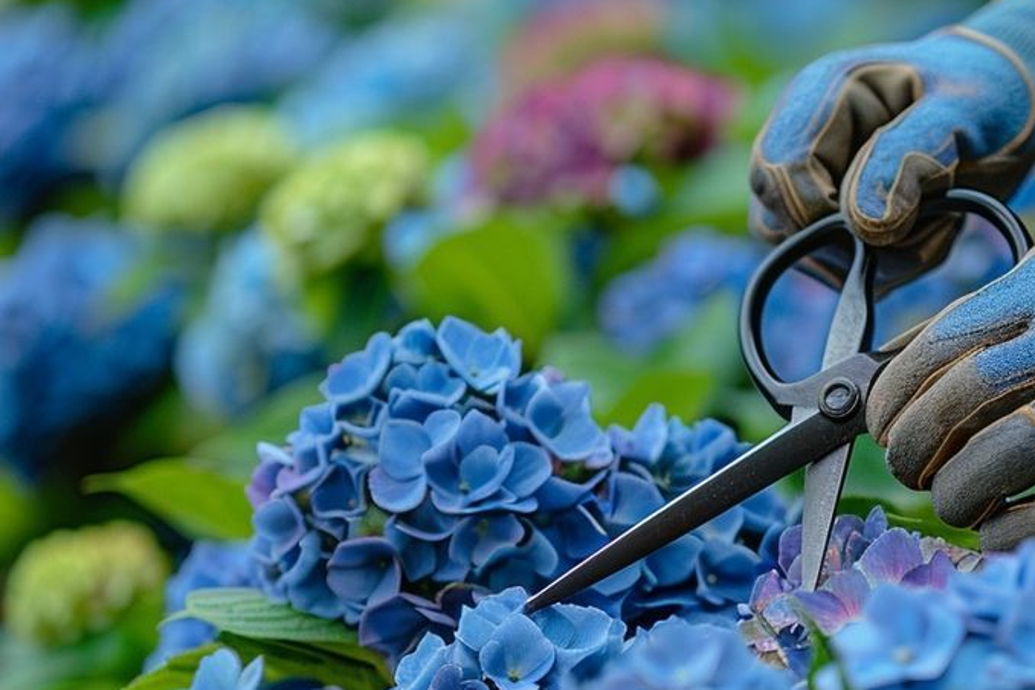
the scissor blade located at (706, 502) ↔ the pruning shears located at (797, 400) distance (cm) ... 5
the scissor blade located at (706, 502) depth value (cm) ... 90
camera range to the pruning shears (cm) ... 91
